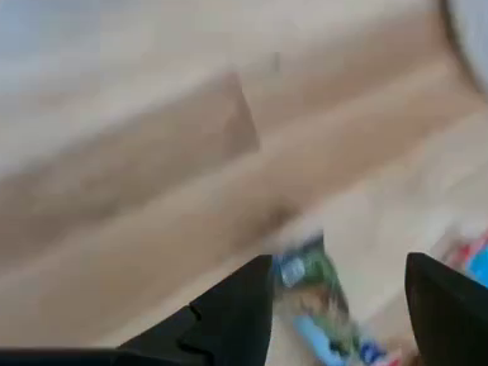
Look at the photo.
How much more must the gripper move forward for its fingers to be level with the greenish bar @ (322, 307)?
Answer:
Approx. 0.083 m.
